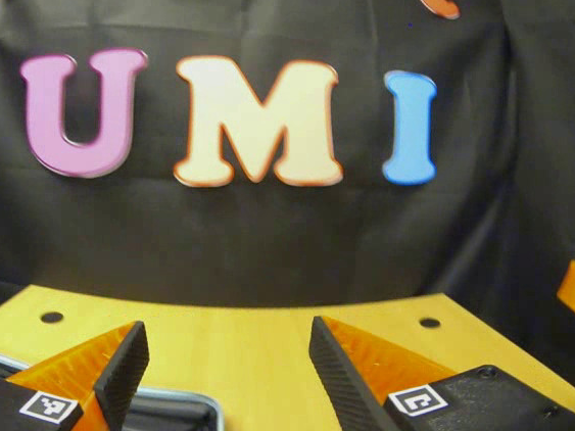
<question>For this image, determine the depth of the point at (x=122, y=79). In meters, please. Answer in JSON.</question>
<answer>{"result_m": 0.529}</answer>
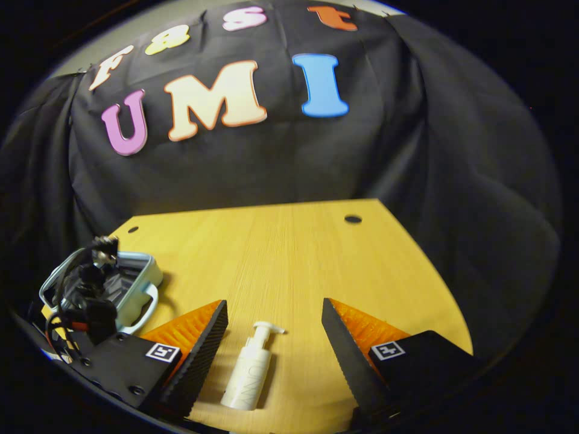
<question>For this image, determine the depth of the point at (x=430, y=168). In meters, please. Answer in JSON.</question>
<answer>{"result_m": 0.667}</answer>
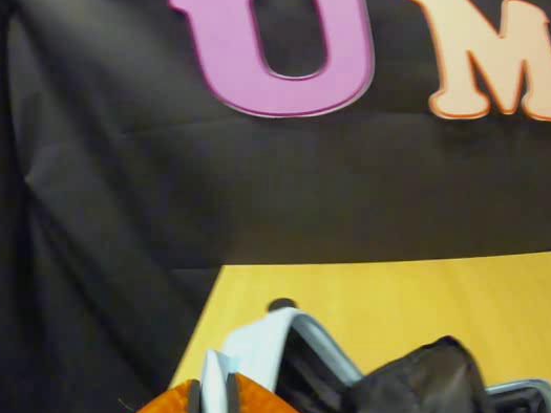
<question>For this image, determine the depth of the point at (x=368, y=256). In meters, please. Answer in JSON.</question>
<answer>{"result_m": 0.624}</answer>
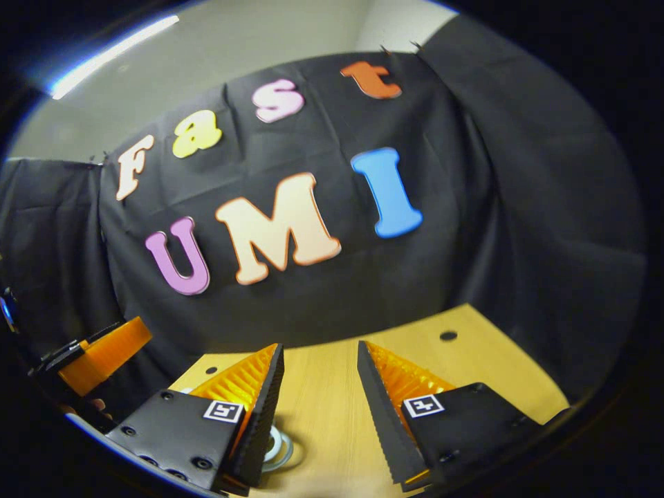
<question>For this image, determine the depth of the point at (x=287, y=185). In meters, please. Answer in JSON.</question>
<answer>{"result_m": 0.738}</answer>
